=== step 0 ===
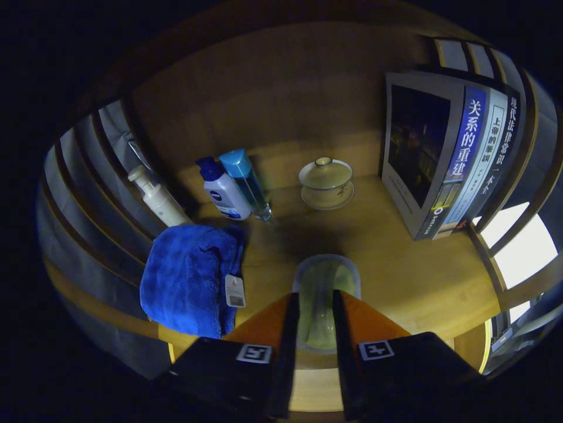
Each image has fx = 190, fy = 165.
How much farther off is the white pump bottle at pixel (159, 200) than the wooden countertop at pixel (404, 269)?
Approximately 87 mm
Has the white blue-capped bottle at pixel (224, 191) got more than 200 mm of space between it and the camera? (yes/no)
Yes
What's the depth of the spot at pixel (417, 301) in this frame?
Approximately 168 mm
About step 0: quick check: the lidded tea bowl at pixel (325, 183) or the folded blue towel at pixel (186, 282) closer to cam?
The folded blue towel
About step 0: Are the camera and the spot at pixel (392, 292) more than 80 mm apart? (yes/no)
Yes
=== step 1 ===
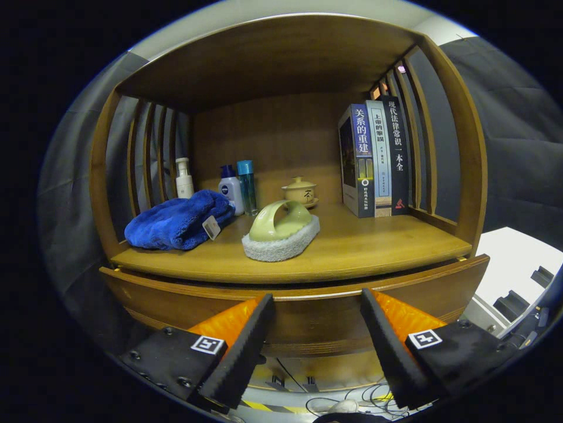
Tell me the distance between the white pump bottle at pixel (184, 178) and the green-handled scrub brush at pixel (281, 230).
Approximately 373 mm
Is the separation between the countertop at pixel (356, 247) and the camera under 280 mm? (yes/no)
Yes
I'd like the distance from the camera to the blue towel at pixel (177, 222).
Approximately 255 mm
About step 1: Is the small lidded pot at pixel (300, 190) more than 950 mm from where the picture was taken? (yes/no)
No
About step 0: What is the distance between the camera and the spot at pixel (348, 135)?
Approximately 296 mm
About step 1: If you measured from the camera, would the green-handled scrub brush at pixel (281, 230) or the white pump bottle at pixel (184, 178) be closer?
The green-handled scrub brush
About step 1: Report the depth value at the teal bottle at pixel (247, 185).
Approximately 457 mm
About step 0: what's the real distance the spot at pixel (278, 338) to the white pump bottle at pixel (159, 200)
Approximately 320 mm
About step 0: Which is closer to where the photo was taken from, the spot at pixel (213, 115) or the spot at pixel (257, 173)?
The spot at pixel (213, 115)
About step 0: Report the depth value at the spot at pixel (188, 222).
Approximately 363 mm
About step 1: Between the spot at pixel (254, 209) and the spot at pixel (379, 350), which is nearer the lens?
The spot at pixel (379, 350)
